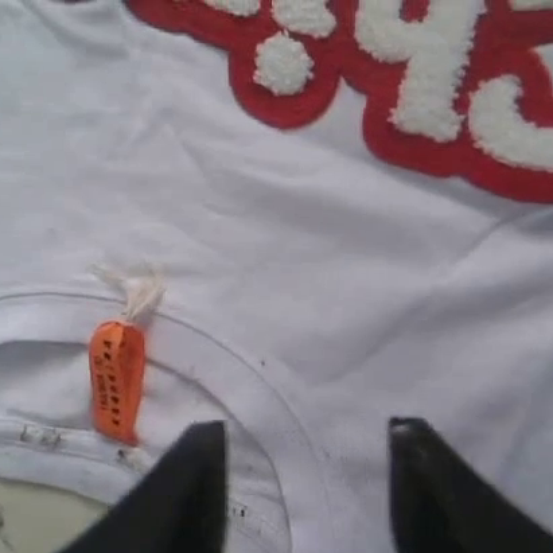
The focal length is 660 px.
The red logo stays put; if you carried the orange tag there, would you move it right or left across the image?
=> Right.
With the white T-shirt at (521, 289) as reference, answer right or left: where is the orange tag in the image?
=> Left.
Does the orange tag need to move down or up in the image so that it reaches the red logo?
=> Up.
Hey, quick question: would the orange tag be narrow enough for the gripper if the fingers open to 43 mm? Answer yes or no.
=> Yes.
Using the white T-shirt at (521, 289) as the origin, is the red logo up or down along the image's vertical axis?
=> Up.
